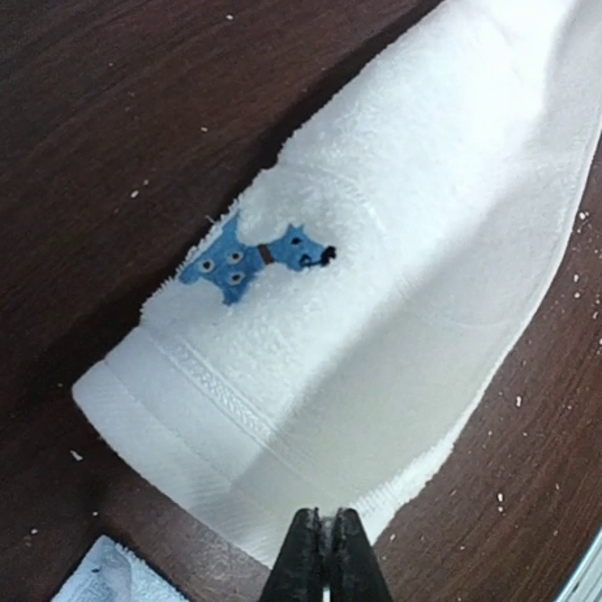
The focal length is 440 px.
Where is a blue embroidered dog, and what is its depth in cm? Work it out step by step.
Pixel: (229, 263)
Opposite edges: (181, 281), (302, 230)
Apparent span = √((302 − 181)² + (281 − 230)²) = 131 px
Physical span ≈ 4.5 cm
Distance = focal length × physical span ÷ apparent span = 440 × 4.5 ÷ 131 = 15.1 cm
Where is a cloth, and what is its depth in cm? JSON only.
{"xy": [111, 575], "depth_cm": 11.2}
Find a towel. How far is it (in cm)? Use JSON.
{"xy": [312, 364], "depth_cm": 15.5}
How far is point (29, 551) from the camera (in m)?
0.113
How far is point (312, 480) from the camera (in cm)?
15.1
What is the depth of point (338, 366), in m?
0.159
